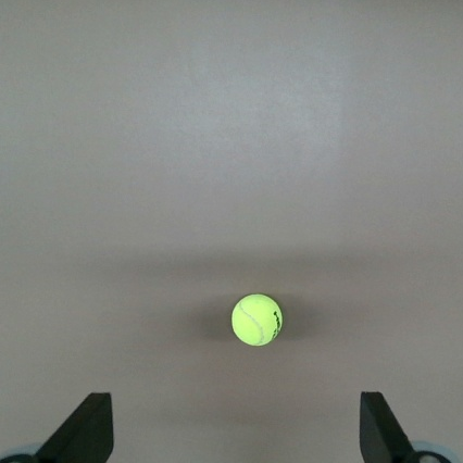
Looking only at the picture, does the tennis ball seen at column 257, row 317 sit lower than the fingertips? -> no
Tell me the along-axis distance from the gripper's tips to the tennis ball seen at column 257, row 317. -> about 0.347 metres
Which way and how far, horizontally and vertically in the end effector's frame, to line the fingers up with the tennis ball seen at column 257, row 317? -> right 0.001 metres / down 0.062 metres
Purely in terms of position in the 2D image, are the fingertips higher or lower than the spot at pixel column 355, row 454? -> higher
